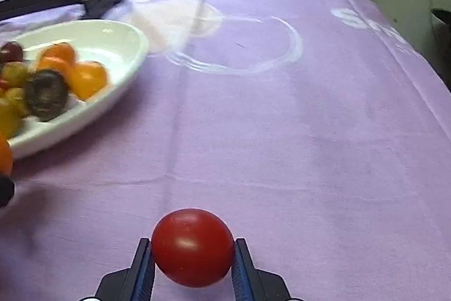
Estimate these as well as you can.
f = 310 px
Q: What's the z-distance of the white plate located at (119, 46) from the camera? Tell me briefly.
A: Around 31.5 cm.
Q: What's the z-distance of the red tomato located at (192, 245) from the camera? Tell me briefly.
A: Around 10.7 cm.
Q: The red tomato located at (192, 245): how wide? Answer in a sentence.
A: It's about 3.0 cm across.
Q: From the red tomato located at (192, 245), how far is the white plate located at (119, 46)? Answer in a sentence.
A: They're about 27.4 cm apart.
